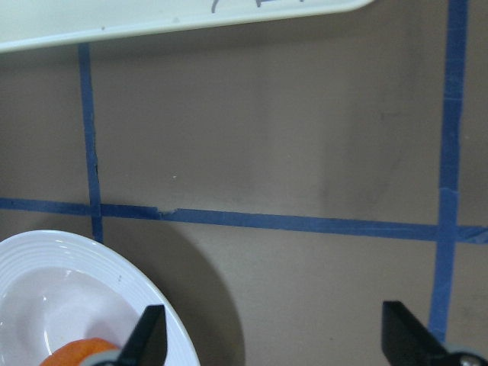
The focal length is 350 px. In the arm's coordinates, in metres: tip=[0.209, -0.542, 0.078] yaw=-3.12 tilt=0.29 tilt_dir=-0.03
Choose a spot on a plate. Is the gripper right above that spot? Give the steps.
Plate: at (69, 289)
Where the gripper would land: (297, 258)
Offset right in the image ~ -0.180 m
Offset up in the image ~ -0.034 m
Image right, in the arm's axes = (cos(yaw), sin(yaw)) = (cos(-3.12), sin(-3.12)) = (-1.000, -0.022)
Image up, in the arm's axes = (-sin(yaw), cos(yaw)) = (0.022, -1.000)
Move = offset right * image right + offset up * image up = -0.180 * (-1.000, -0.022) + (-0.034) * (0.022, -1.000) = (0.179, 0.038) m
New position = tip + move = (0.209, -0.542) + (0.179, 0.038) = (0.388, -0.504) m
Distance to move = sqrt(0.179**2 + 0.038**2) = 0.183 m
Lined up (within 0.02 m)? 0.183 >= 0.02, so no
